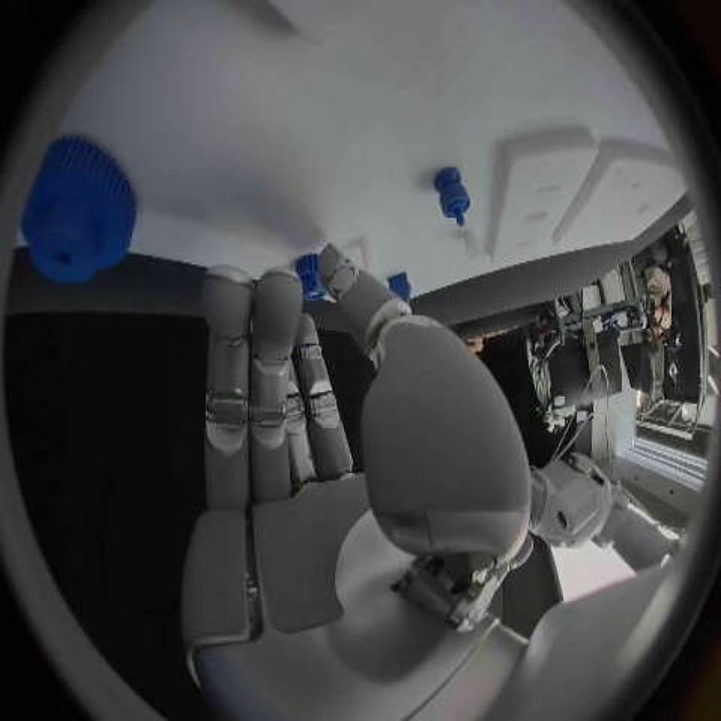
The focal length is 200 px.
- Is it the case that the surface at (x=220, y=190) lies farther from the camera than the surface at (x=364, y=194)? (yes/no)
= no
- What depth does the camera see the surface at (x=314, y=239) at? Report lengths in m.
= 0.109
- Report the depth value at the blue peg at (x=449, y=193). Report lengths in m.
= 0.071
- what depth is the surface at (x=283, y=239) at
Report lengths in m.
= 0.103
